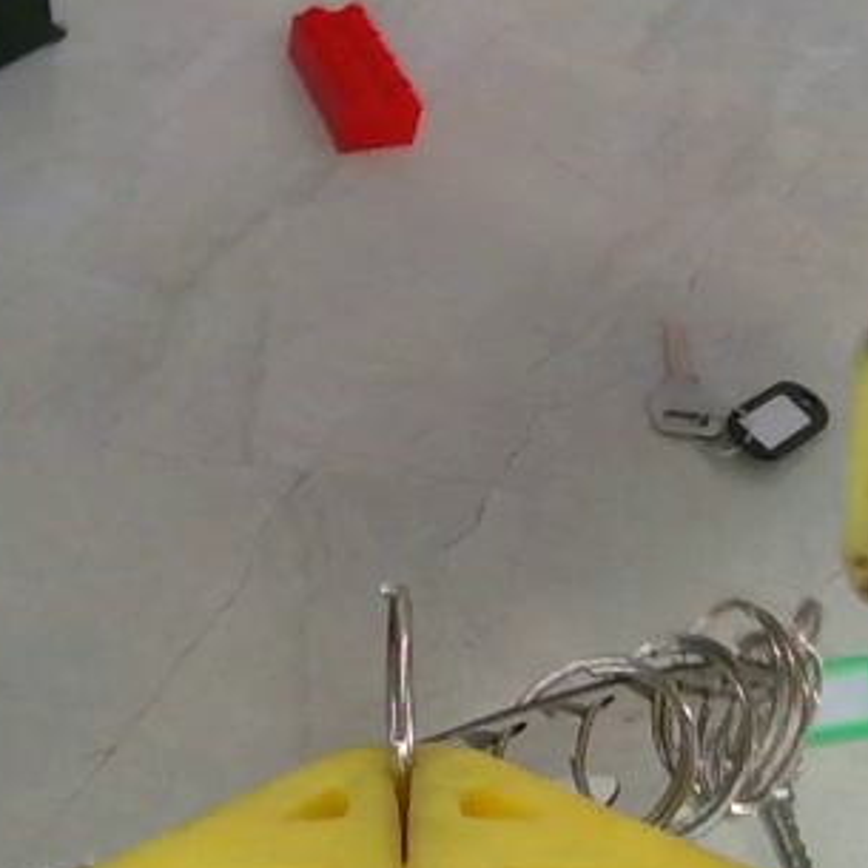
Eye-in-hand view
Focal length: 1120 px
After a horizontal flip of the image, would the green key located at (863, 698) sit on the left side of the red block located at (354, 75)? Answer: Yes.
If the arm picks up the red block located at (354, 75) and sets it down on the green key located at (863, 698), is its sideways motion in the image rightward? Answer: Yes.
